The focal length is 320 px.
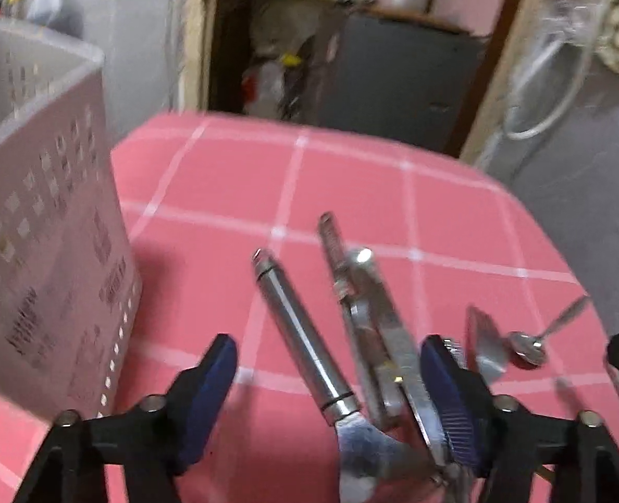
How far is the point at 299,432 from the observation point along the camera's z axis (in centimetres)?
13.8

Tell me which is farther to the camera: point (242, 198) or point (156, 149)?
point (156, 149)

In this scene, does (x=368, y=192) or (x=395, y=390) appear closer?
(x=395, y=390)

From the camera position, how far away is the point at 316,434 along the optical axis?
0.456 ft

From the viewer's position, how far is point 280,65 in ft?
4.716

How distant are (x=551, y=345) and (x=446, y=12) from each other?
1570 mm

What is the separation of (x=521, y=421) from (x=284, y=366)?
12.5 cm

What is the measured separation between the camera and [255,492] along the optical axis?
114mm

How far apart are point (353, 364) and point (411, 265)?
90 mm

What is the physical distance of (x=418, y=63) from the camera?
88.2 cm

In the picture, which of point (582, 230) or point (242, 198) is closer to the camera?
point (242, 198)

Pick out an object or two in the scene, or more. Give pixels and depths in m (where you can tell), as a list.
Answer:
- pink checked tablecloth (240, 185): 0.250 m
- white perforated utensil basket (22, 227)

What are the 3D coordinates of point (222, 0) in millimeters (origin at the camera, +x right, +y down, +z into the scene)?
(-206, -565, 542)

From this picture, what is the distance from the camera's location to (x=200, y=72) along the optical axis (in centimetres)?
58.0

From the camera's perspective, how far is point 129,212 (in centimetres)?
21.8

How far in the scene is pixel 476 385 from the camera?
0.254ft

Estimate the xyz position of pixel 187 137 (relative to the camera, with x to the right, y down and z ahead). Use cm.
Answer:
(-12.0, -11.1, 28.4)

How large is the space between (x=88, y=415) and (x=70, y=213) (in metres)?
0.086
